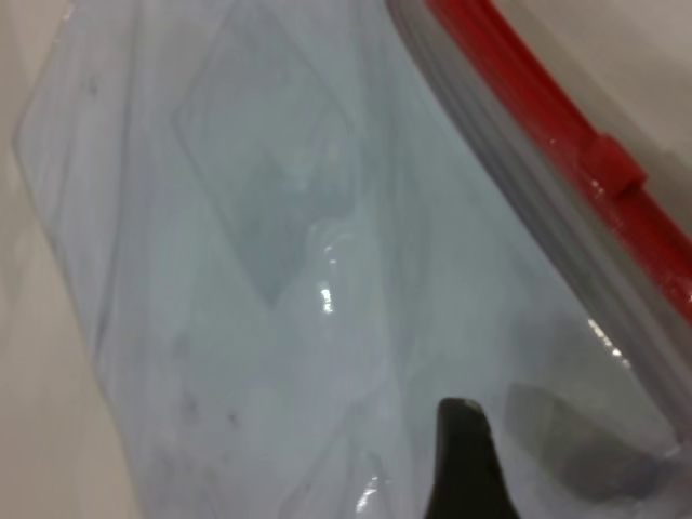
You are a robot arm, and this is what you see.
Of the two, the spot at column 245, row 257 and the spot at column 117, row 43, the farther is the spot at column 117, row 43.
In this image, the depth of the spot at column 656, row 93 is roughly 139 mm.
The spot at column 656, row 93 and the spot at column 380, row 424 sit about 112 mm from each other.
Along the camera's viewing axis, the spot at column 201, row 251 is 246 mm out.
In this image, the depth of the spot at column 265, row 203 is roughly 221 mm.
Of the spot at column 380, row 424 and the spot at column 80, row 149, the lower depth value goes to the spot at column 380, row 424.
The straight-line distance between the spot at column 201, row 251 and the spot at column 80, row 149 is 103 mm.
